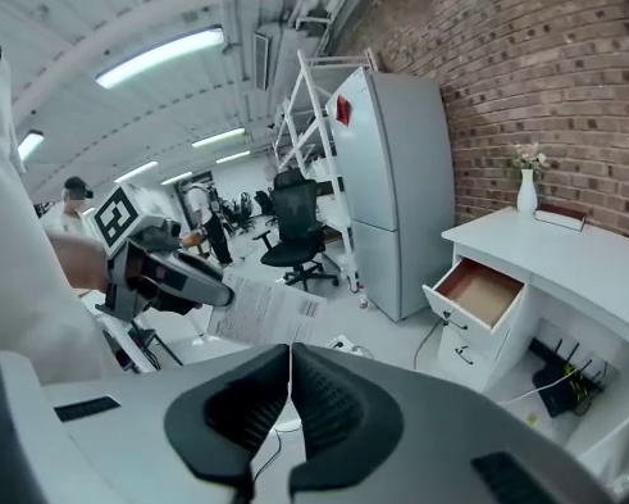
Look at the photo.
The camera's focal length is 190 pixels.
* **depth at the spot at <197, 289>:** 17 cm.
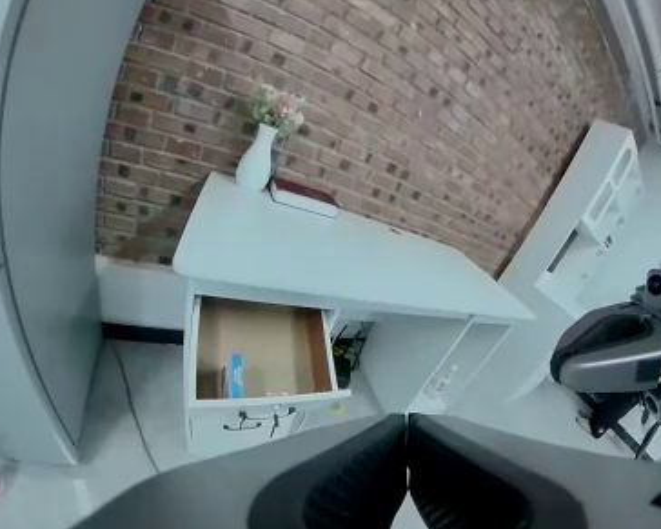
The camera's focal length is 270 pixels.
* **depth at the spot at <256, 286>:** 52 cm.
